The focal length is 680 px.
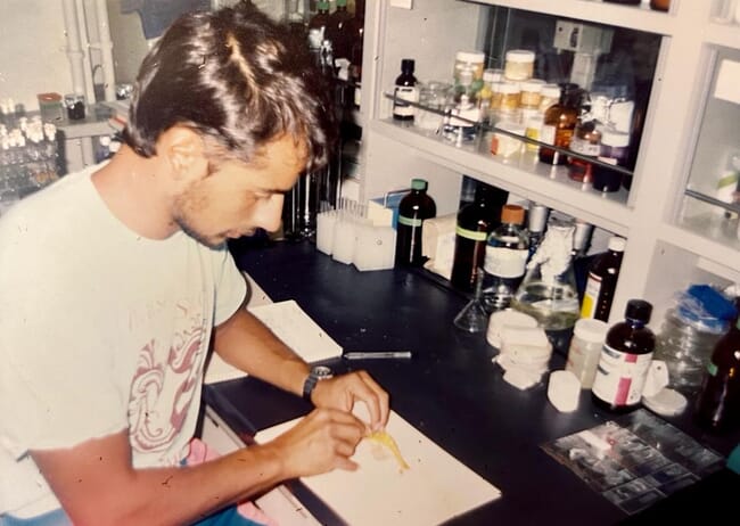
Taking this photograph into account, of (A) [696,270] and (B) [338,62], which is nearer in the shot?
(A) [696,270]

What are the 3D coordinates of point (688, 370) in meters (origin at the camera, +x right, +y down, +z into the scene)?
(0.60, 0.20, 1.28)

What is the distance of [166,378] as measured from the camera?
41.8 inches

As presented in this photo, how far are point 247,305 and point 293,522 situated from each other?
0.48 meters

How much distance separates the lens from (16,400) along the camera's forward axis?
0.82 m

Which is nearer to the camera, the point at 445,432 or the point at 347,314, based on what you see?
the point at 445,432

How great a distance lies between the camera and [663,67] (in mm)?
1056

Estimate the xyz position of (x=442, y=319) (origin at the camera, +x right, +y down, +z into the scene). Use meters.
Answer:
(0.16, 0.12, 1.46)

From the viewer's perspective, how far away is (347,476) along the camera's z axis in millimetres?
1003

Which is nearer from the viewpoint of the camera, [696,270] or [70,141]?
[696,270]

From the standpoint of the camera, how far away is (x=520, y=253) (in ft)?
4.72

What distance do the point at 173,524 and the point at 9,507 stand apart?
10.1 inches

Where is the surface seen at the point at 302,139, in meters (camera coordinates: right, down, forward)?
(-0.09, -0.17, 0.93)

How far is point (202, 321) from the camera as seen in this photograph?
1.13 meters

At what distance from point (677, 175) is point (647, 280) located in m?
0.19

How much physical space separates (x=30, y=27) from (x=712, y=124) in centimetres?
189

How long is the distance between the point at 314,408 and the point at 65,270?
0.49 meters

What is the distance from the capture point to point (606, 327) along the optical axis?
1.23m

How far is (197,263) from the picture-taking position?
1113 millimetres

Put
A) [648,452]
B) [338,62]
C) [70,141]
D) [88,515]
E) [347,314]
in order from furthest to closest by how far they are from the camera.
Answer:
[70,141], [338,62], [347,314], [648,452], [88,515]

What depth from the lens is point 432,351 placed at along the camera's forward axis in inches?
52.5

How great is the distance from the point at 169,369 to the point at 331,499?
33 cm

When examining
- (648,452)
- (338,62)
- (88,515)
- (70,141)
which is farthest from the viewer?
(70,141)
